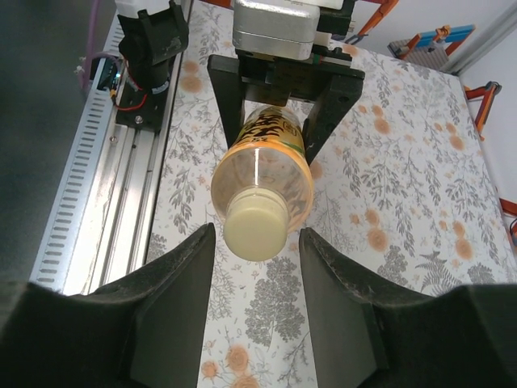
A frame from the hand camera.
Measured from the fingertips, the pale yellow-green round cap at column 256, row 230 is 0.006 m away.
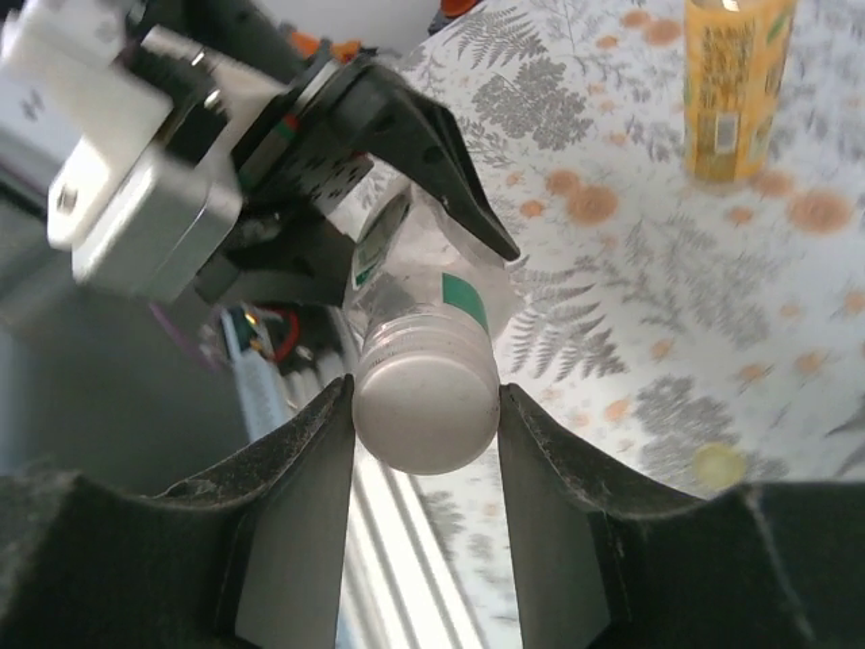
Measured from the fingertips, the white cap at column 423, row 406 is 0.015 m away.
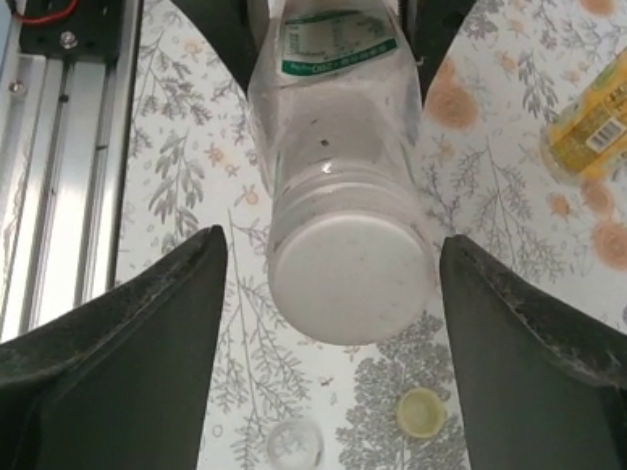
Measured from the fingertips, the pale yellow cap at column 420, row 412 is 0.309 m away.
